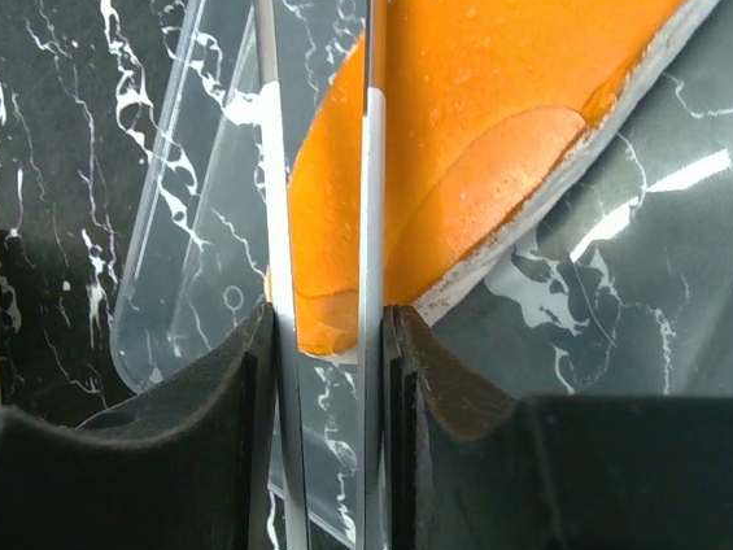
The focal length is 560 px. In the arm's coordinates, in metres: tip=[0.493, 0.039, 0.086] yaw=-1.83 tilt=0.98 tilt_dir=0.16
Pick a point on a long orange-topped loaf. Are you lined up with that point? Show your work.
Long orange-topped loaf: pixel (542, 20)
Where the gripper would land if lowered straight down: (436, 292)
Gap right in the image ~ 0.049 m
Gap up in the image ~ 0.075 m
Image right, in the arm's axes = (cos(yaw), sin(yaw)) = (cos(-1.83), sin(-1.83)) = (-0.256, -0.967)
Image up, in the arm's axes = (-sin(yaw), cos(yaw)) = (0.967, -0.256)
Move = gap right * image right + gap up * image up = 0.049 * (-0.256, -0.967) + 0.075 * (0.967, -0.256) = (0.060, -0.067) m
Goal = tip + move = (0.493, 0.039) + (0.060, -0.067) = (0.553, -0.028) m
Distance to move = sqrt(0.060**2 + (-0.067)**2) = 0.090 m
Lined up (within 0.02 m)? 0.090 >= 0.02, so no
